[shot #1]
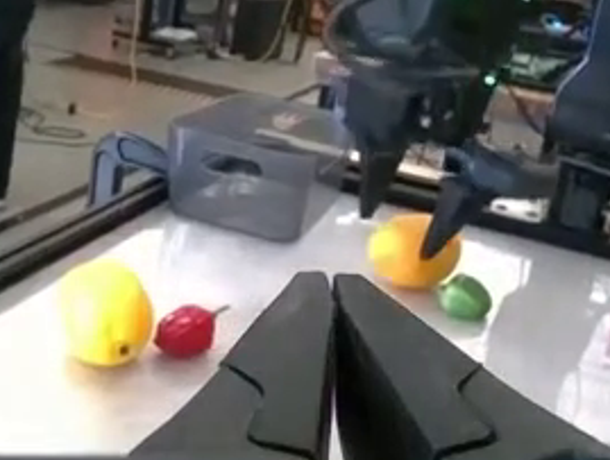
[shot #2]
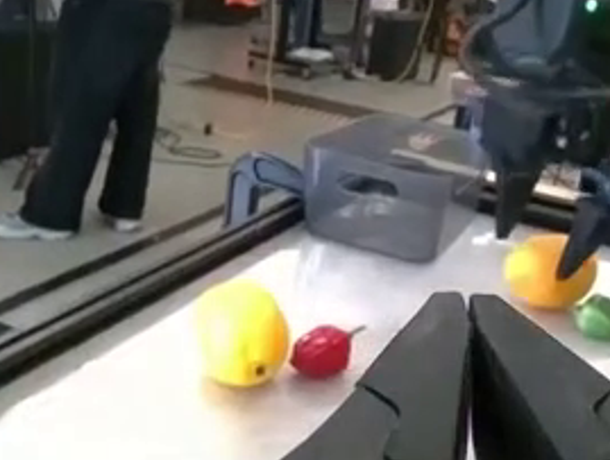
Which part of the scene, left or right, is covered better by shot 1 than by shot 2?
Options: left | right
right
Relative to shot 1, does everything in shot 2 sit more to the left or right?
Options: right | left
right
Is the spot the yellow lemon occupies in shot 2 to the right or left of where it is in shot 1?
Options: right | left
right
